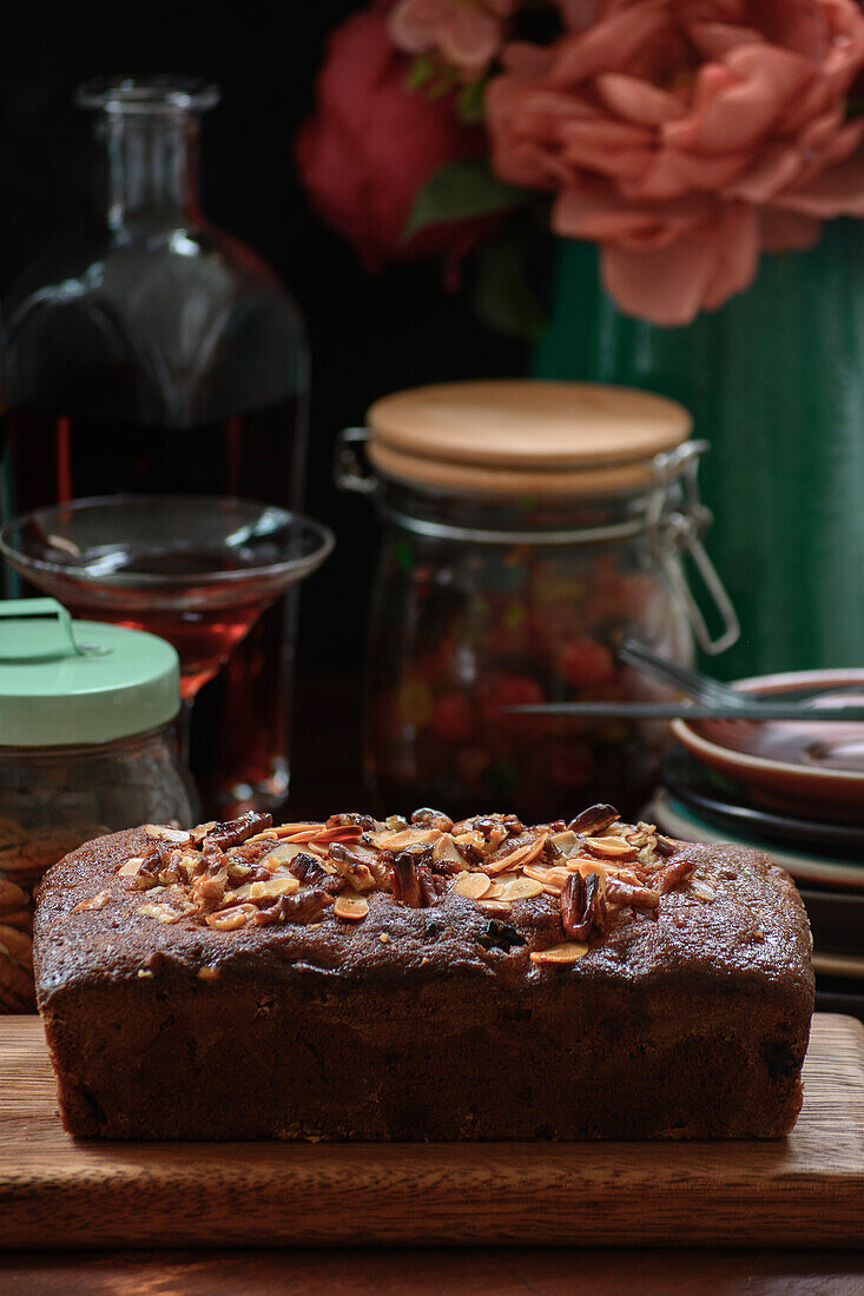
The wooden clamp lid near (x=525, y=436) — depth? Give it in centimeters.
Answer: About 83.0 cm from the camera.
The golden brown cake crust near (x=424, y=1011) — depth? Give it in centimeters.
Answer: About 64.5 cm from the camera.
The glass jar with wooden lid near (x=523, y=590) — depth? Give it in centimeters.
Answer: About 84.3 cm from the camera.
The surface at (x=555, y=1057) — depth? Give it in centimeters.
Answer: About 64.7 cm from the camera.
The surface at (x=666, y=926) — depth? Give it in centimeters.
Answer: About 65.7 cm from the camera.
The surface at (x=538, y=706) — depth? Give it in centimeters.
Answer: About 81.8 cm from the camera.
